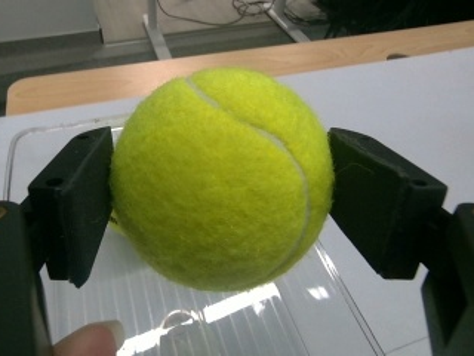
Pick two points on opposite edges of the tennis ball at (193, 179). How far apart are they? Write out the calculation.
Physical span ≈ 6.6 cm
Edges: (110, 179), (332, 179)
Span in pixels = 332 - 110 = 222 px
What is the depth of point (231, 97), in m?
0.08
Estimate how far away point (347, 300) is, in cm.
22.0
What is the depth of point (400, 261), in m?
0.08
